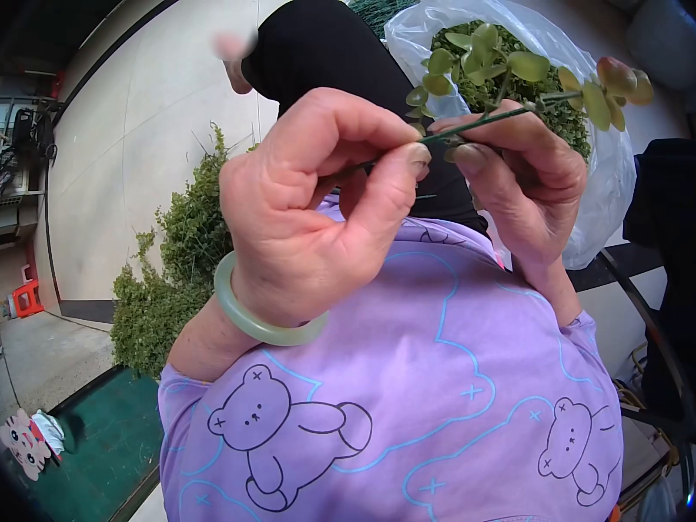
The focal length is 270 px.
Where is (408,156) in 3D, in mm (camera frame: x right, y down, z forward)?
(23, -40, 96)

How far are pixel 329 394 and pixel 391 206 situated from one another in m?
0.115

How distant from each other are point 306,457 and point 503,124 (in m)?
0.199

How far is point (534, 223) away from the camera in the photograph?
11.3cm

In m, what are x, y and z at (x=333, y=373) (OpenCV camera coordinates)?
(-0.010, 0.069, 0.154)

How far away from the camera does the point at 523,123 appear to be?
0.284 feet

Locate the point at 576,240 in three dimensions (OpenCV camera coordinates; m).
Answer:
(0.359, -0.031, 0.304)

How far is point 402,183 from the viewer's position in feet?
0.322

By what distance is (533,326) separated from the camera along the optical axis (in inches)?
6.13

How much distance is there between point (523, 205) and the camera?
0.358ft

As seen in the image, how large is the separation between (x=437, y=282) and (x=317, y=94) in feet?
0.535

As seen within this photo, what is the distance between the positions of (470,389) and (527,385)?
0.045 meters

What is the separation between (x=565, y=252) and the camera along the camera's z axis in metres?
0.310

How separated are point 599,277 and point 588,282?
7.5 centimetres

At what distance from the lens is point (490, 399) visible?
0.141 metres

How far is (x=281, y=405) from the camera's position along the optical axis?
0.465 ft

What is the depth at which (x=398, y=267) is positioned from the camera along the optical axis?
0.702 feet
